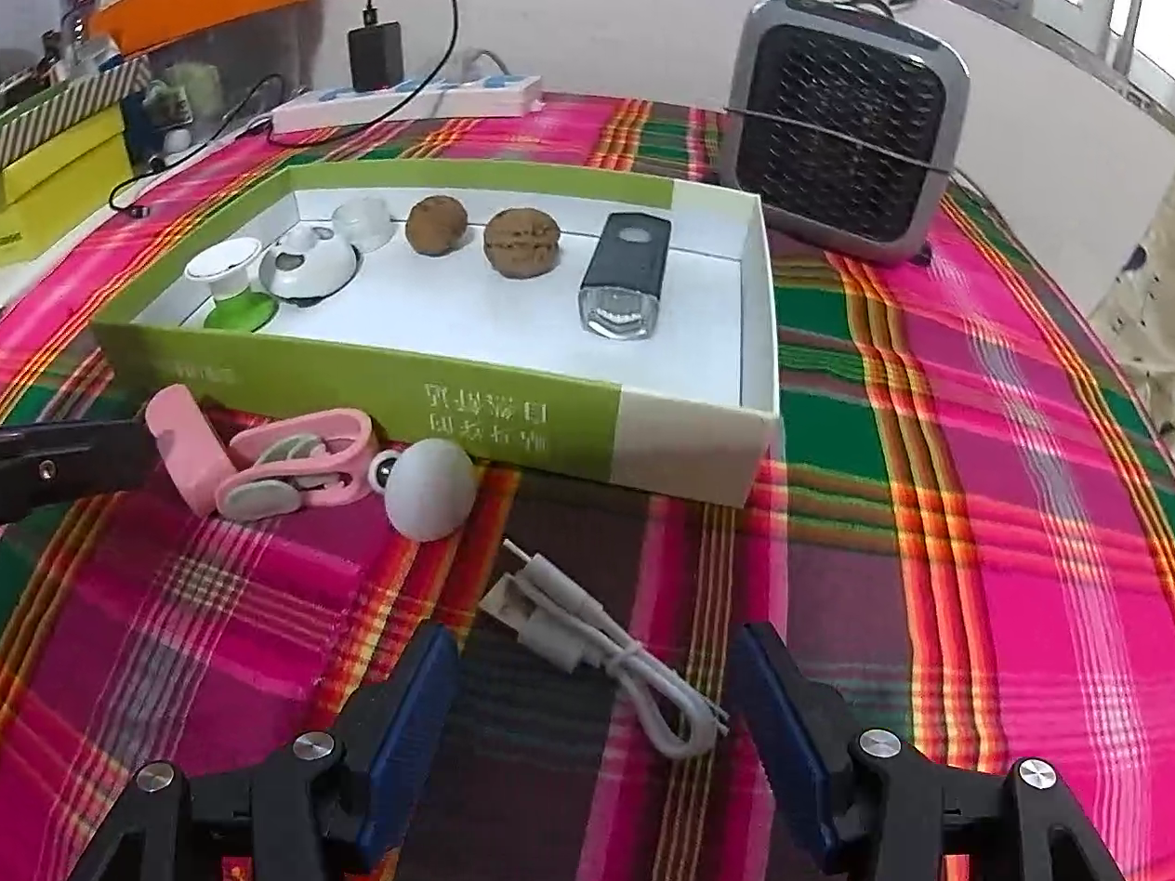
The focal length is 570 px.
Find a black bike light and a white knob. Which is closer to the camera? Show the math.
Black bike light: at (624, 273), depth ≈ 18.7 cm
White knob: at (432, 490), depth ≈ 12.9 cm
Compare the depths: 12.9 < 18.7
Answer: white knob
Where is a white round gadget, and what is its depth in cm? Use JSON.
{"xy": [311, 263], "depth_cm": 20.1}
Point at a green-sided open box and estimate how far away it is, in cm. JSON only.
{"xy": [372, 384], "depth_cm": 14.3}
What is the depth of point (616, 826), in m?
0.102
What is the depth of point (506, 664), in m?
0.124
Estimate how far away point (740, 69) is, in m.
0.220
